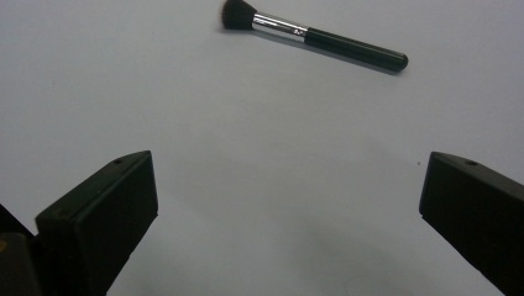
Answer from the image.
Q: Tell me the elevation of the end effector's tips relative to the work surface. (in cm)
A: 5.2 cm
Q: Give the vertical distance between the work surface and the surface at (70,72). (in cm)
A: 0.0 cm
